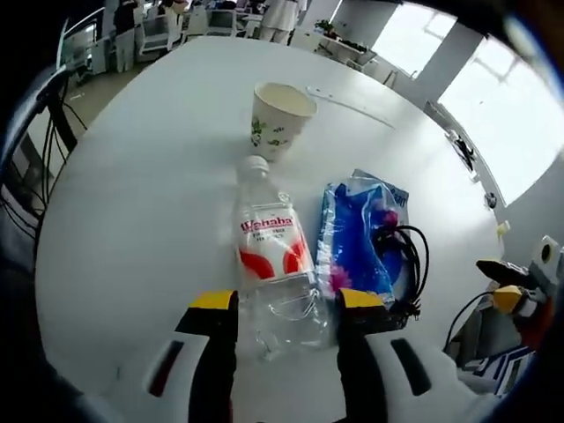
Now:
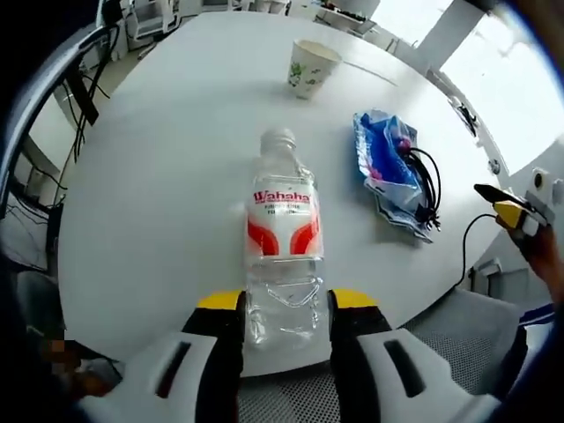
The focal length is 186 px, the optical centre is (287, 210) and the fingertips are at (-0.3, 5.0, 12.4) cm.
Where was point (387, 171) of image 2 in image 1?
[357, 266]
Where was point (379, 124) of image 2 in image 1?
[358, 197]
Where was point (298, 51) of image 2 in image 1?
[259, 104]
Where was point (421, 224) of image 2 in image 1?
[395, 318]
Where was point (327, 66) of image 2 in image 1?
[294, 123]
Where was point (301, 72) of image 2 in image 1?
[262, 130]
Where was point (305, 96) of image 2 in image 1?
[270, 158]
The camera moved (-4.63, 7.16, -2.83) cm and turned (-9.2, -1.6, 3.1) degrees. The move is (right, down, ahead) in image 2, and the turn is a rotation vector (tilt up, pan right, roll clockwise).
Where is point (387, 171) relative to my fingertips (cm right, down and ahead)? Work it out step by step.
Match in image 1: (357, 266)
Lens distortion: too large to triangulate
Estimated depth ≈ 19.6 cm
Right of the camera ≈ 11.9 cm
Down from the camera ≈ -4.6 cm
Offset = (right, down, depth) - fingertips = (11.9, -4.6, 19.6) - (-0.3, 5.0, 12.4) = (12.2, -9.6, 7.2) cm
Would the fingertips close on that exact spot? no
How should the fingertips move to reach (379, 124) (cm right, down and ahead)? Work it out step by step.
Match in image 1: (358, 197)
Lens distortion: too large to triangulate
Estimated depth ≈ 21.9 cm
Right of the camera ≈ 13.0 cm
Down from the camera ≈ -12.0 cm
Offset = (right, down, depth) - fingertips = (13.0, -12.0, 21.9) - (-0.3, 5.0, 12.4) = (13.3, -17.0, 9.5) cm
Would the fingertips close on that exact spot? no
